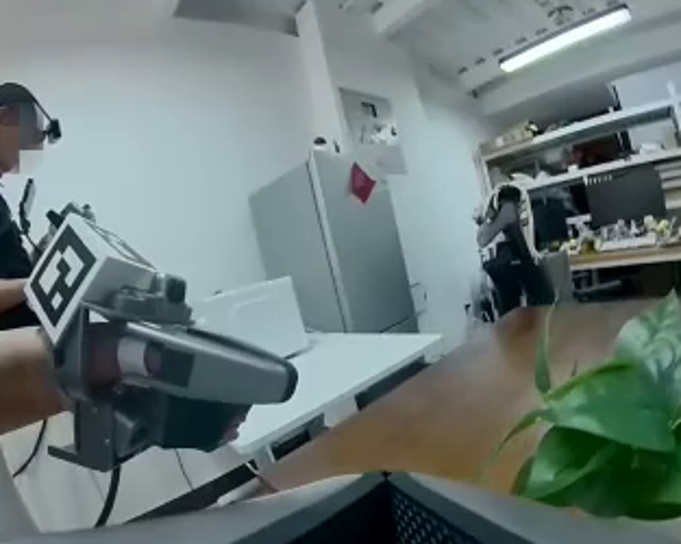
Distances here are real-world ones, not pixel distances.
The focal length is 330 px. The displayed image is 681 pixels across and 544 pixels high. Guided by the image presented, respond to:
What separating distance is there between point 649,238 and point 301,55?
2713mm

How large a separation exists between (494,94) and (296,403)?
4.030 metres

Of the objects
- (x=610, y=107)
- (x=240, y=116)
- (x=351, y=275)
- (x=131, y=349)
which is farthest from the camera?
(x=610, y=107)

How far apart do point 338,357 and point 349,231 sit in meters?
0.675

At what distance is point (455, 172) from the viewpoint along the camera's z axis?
2.994 meters

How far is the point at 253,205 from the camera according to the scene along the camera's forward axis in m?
1.724

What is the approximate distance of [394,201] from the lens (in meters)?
2.191

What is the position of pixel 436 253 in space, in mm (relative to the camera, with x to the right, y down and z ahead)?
(720, -151, 2442)

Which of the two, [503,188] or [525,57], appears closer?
[503,188]

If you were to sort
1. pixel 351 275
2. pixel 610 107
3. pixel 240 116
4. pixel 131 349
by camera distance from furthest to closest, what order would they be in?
1. pixel 610 107
2. pixel 240 116
3. pixel 351 275
4. pixel 131 349

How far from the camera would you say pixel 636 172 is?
1873 millimetres

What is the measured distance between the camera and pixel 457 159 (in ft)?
10.025

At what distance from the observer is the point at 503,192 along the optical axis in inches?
61.31

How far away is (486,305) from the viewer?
2861 millimetres

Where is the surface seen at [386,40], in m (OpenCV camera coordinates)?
(0.305, -1.861, 2.404)

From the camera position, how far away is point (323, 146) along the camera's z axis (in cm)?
157.2

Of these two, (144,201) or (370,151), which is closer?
(144,201)

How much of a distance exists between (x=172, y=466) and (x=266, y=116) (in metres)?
1.965

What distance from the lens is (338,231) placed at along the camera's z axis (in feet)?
4.576

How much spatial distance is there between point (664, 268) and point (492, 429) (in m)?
2.938

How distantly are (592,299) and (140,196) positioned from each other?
7.237ft

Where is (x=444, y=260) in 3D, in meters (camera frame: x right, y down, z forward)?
(0.813, -0.106, 2.511)

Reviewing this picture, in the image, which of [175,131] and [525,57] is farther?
[525,57]
